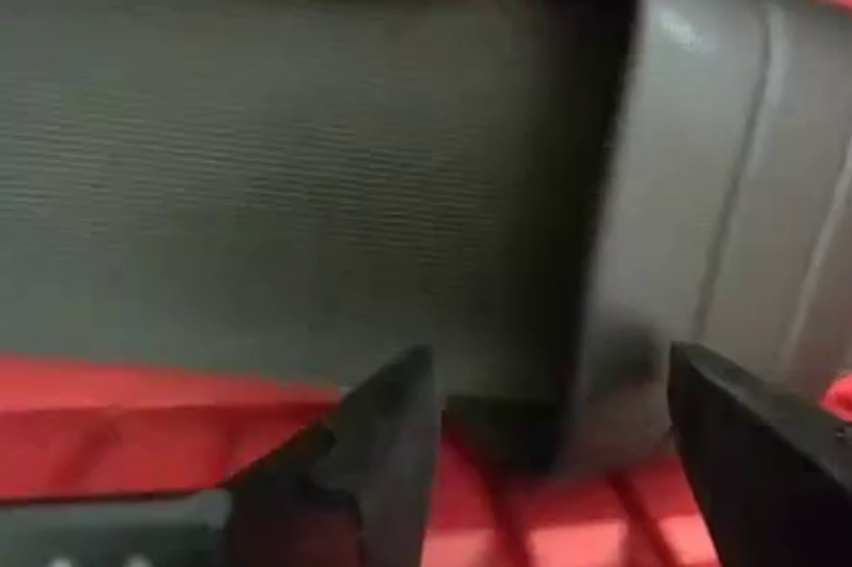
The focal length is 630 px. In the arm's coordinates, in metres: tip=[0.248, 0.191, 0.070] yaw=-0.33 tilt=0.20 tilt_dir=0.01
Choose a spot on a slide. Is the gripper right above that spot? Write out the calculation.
Slide: pixel (454, 190)
Spot straight below the gripper: (514, 296)
Error right in the image ≈ -0.013 m
Error up in the image ≈ 0.024 m
Image right, in the arm's axes = (cos(yaw), sin(yaw)) = (cos(-0.33), sin(-0.33)) = (0.946, -0.324)
Image up, in the arm's axes = (-sin(yaw), cos(yaw)) = (0.324, 0.946)
Move = error right × image right + error up × image up = -0.013 × (0.946, -0.324) + 0.024 × (0.324, 0.946) = (-0.005, 0.027) m
Goal = tip + move = (0.248, 0.191) + (-0.005, 0.027) = (0.243, 0.218) m
Distance to move = √((-0.005)² + 0.027²) = 0.027 m
Lined up (within 0.02 m)? 0.027 ≥ 0.02, so no
